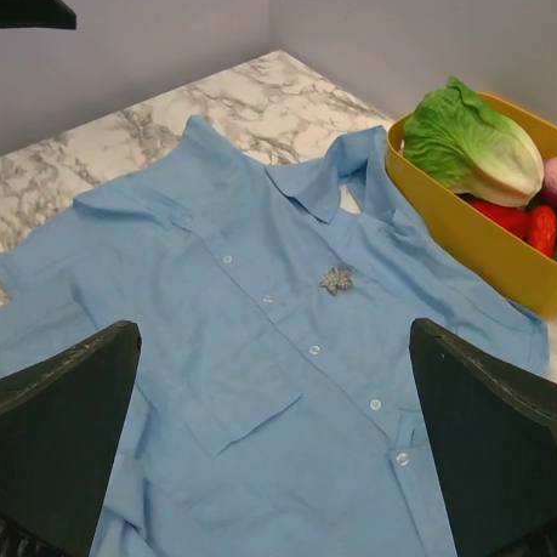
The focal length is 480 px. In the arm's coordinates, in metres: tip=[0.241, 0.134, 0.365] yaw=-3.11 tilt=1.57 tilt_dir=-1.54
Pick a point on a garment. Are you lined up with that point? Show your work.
Garment: pixel (273, 438)
Where the gripper would land, going straight down: (282, 547)
Error right in the picture ≈ -0.009 m
Error up in the picture ≈ 0.095 m
Picture right, in the arm's axes = (cos(yaw), sin(yaw)) = (cos(-3.11), sin(-3.11)) = (-1.000, -0.032)
Picture up, in the arm's axes = (-sin(yaw), cos(yaw)) = (0.032, -1.000)
Move = error right · picture right + error up · picture up = -0.009 · (-1.000, -0.032) + 0.095 · (0.032, -1.000) = (0.012, -0.095) m
New position = tip + move = (0.241, 0.134) + (0.012, -0.095) = (0.253, 0.039) m
Distance to move = √(0.012² + (-0.095)²) = 0.096 m
Lined up (within 0.02 m)? 0.096 ≥ 0.02, so no
